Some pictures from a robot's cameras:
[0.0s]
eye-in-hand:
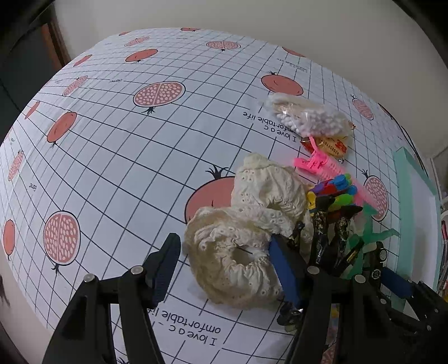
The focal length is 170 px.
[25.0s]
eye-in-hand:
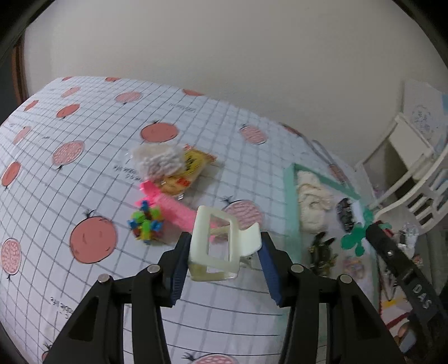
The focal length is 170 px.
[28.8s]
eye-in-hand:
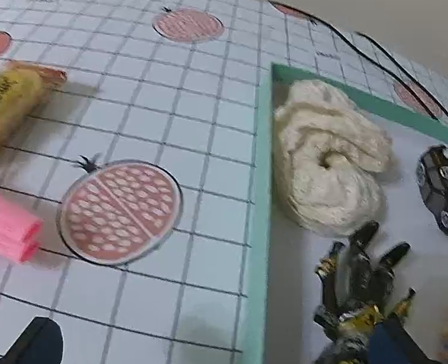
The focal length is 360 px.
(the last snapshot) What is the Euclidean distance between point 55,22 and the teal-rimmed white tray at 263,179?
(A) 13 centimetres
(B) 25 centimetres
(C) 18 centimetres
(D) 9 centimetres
B
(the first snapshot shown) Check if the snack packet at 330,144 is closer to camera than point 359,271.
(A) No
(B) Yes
A
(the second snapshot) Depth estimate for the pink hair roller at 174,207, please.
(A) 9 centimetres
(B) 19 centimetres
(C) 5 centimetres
B
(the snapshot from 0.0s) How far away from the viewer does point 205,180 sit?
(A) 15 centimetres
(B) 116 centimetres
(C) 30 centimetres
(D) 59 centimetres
A
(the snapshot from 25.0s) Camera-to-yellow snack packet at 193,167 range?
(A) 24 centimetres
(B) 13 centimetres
A
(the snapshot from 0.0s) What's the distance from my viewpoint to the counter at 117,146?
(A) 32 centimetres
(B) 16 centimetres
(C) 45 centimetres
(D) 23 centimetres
B
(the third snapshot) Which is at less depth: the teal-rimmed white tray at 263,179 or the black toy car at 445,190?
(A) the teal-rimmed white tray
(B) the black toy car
A
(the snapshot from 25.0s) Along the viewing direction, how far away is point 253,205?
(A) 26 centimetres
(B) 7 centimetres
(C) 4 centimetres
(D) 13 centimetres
A
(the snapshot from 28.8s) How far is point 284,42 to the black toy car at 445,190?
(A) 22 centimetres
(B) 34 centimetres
A
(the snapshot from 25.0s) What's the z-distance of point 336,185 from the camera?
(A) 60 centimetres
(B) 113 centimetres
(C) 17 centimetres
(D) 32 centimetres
D
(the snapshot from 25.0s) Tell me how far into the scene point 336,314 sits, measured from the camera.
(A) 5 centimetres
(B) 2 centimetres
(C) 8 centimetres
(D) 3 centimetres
A
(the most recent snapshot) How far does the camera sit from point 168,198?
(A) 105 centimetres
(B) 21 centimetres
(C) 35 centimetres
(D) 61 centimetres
B
